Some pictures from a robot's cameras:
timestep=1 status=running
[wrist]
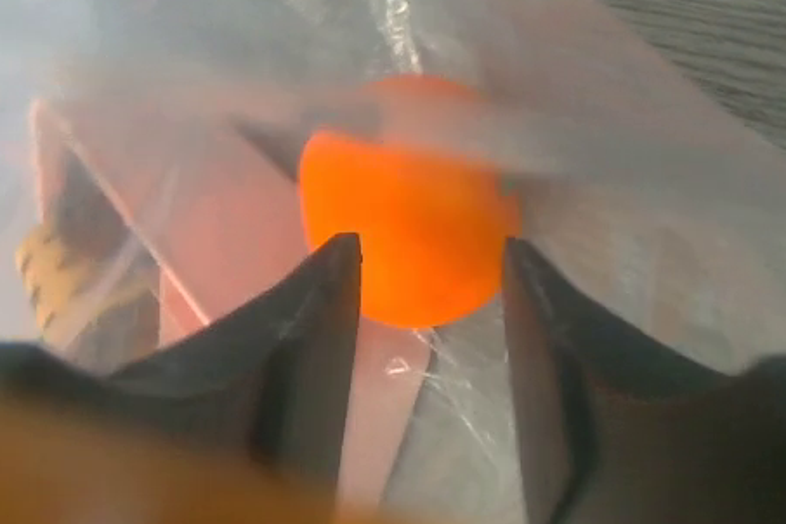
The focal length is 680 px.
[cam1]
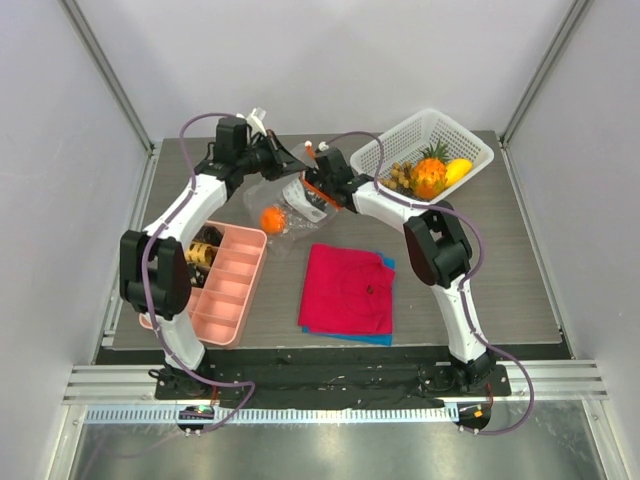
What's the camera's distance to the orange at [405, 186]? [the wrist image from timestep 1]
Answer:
180 mm.
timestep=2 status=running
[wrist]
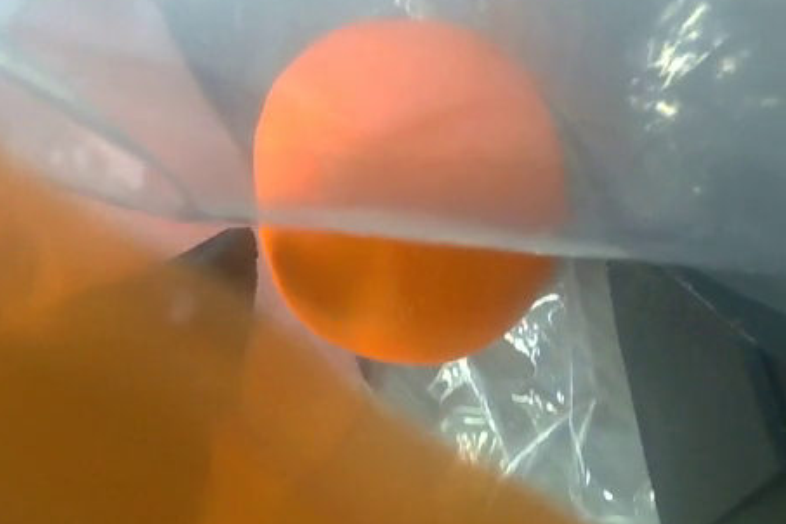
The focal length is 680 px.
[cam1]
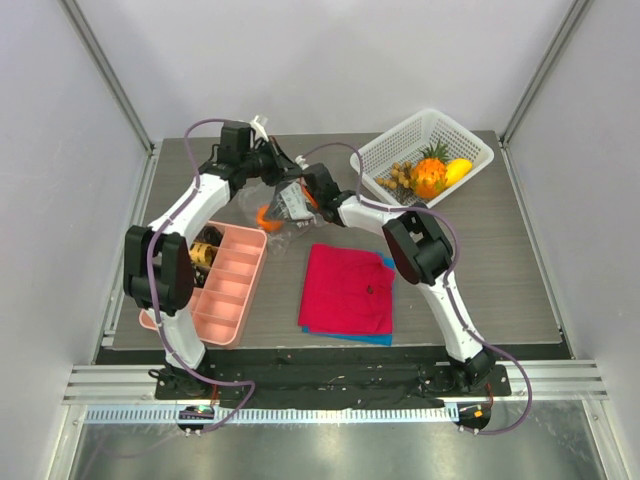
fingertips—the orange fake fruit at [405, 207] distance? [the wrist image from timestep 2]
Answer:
32 mm.
